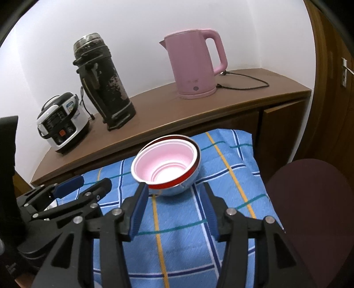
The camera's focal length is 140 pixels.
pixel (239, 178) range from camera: 229 mm
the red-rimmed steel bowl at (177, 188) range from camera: 199 mm
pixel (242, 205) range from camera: 194 mm
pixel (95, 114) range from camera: 652 mm
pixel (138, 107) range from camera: 500 mm
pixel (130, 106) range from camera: 420 mm
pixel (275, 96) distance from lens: 324 mm
